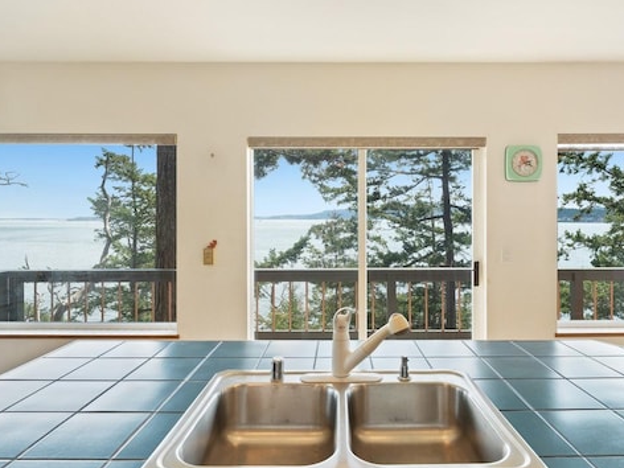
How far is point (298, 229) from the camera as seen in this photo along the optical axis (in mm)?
3534

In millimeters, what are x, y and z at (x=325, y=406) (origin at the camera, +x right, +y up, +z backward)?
(45, -523, -1386)

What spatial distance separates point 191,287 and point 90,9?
73.7 inches

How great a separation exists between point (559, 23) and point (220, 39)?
82.3 inches

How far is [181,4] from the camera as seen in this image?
2574 millimetres

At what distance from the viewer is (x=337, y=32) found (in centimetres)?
281

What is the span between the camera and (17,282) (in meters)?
3.71

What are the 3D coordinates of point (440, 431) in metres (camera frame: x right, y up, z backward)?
(0.39, -0.59, -1.35)

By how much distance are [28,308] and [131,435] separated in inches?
124

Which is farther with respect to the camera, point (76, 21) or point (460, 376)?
point (76, 21)

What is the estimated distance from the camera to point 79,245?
12.0 ft

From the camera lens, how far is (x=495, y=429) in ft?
3.51

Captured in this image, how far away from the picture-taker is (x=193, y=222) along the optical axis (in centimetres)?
342

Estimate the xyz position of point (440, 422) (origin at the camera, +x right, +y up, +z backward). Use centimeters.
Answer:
(39, -57, -136)

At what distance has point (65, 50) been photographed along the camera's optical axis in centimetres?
322

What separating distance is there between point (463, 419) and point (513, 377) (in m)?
0.23

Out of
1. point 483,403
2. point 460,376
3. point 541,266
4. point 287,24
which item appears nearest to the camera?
point 483,403

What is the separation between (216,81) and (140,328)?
1956 mm

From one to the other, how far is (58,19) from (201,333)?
7.27 feet

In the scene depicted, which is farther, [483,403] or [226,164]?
[226,164]

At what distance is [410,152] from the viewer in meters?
3.41

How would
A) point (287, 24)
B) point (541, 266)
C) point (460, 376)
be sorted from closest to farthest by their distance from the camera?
1. point (460, 376)
2. point (287, 24)
3. point (541, 266)

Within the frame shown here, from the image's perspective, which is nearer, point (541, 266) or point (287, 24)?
point (287, 24)
